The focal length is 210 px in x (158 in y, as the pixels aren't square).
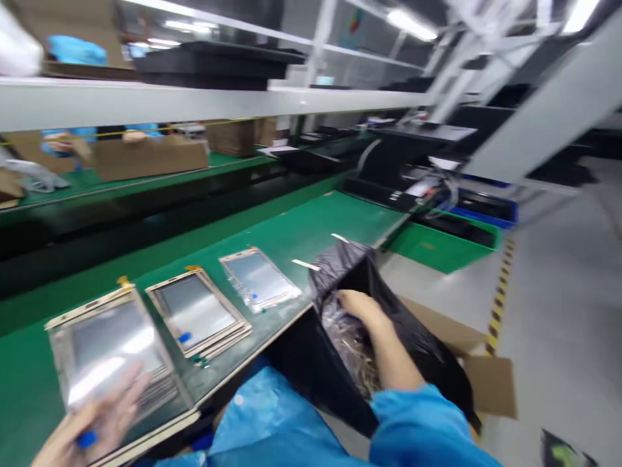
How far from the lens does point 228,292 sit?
1.482 ft

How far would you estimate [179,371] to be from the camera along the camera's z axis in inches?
11.77

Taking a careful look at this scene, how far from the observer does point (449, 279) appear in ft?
6.455

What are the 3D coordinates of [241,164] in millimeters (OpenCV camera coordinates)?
(-445, -608, 1293)

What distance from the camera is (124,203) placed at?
0.754m

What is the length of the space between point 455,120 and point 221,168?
1.509 m

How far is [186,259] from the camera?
19.40 inches

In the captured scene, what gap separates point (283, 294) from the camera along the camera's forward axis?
493mm

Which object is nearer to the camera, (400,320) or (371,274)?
(371,274)

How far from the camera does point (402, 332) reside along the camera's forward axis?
2.681 ft

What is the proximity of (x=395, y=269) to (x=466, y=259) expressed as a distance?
1.834 ft

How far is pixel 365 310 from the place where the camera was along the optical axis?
45.6 centimetres

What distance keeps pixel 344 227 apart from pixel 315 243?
19.8 centimetres

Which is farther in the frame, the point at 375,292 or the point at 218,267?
the point at 375,292

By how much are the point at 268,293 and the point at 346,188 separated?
31.98 inches

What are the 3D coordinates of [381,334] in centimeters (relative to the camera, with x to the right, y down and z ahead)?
(11.8, 23.8, 42.3)

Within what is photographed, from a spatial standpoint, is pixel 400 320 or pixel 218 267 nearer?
pixel 218 267

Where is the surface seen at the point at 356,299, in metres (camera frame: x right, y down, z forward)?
(0.089, 0.185, 0.488)

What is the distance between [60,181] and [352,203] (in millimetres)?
1268

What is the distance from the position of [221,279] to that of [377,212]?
0.775 metres

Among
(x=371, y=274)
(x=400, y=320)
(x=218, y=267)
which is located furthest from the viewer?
(x=400, y=320)

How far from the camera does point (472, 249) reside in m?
1.982

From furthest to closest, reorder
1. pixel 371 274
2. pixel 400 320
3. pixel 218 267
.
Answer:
pixel 400 320
pixel 371 274
pixel 218 267
